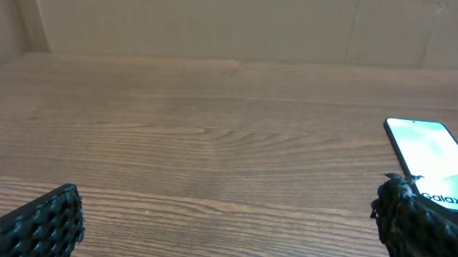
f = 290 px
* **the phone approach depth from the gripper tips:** 6.3 inches
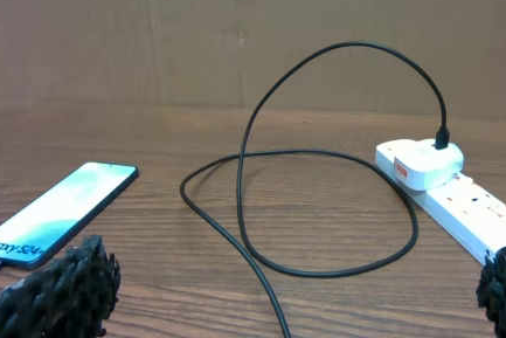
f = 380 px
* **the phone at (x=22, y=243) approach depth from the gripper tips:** 7.7 inches
